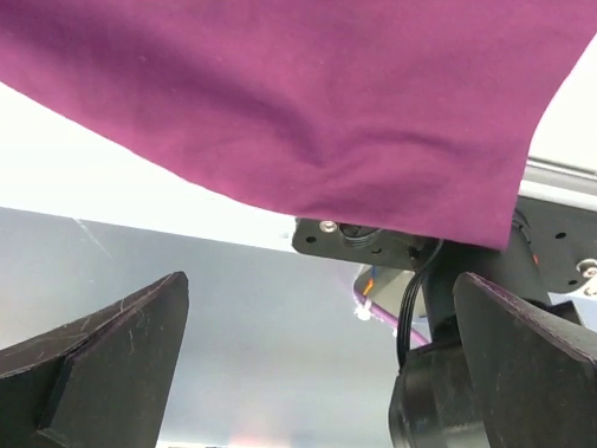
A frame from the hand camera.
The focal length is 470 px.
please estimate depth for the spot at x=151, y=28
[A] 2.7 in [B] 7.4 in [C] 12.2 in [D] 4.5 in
B
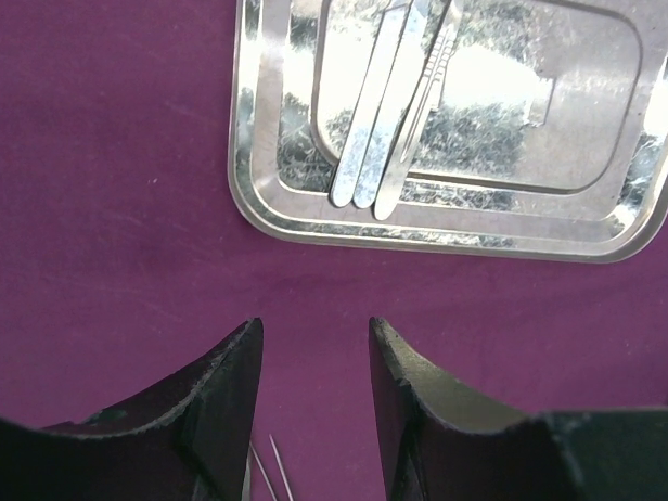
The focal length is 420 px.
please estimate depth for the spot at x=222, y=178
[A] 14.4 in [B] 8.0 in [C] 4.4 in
B
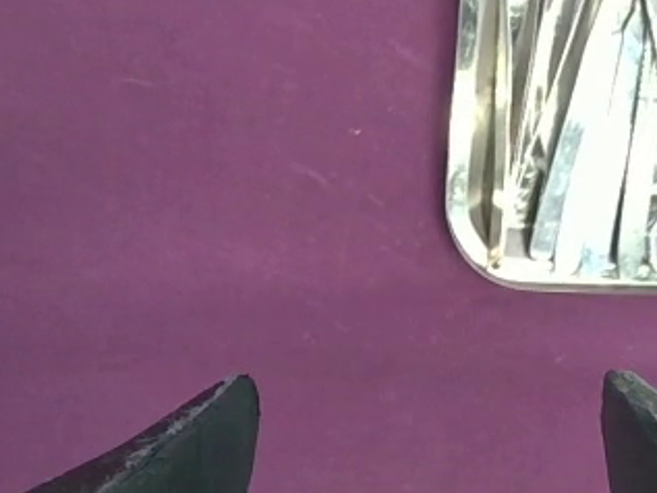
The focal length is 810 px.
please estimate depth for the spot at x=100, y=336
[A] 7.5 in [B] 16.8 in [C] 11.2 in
C
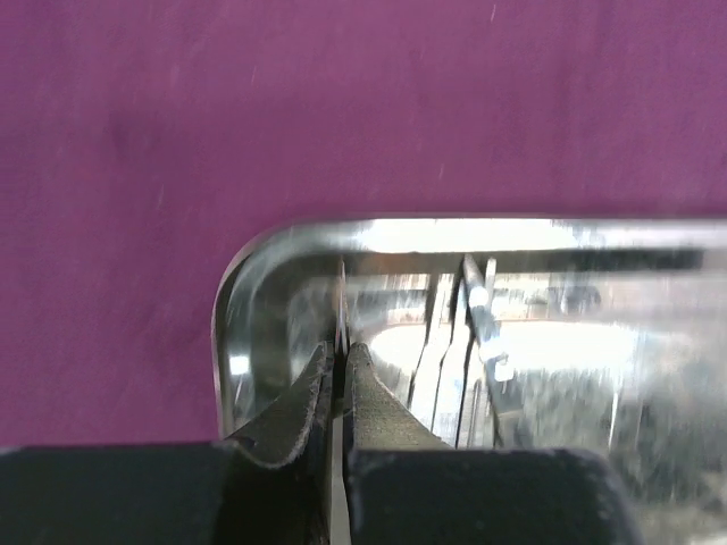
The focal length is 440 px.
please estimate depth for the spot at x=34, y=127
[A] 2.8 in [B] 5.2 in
B
